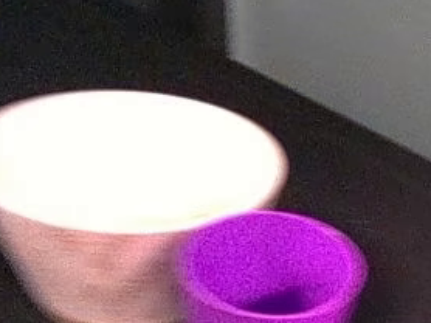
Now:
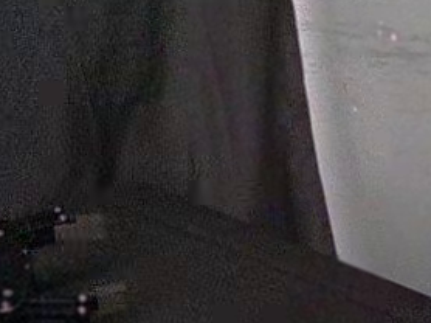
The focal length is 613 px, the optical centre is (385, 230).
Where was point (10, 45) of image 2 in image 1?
out of view
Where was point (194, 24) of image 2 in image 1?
out of view
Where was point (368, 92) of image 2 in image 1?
out of view
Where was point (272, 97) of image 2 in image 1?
out of view
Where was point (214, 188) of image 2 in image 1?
out of view
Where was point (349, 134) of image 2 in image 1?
out of view
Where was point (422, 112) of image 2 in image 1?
out of view
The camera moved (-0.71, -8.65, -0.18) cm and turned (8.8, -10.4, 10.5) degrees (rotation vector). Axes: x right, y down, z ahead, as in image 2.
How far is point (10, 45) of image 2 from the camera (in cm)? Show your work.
In image 1: out of view, so can't triangulate
Depth ~ 77.6 cm
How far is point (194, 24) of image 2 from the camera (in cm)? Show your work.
In image 1: out of view, so can't triangulate
Depth ~ 88.9 cm
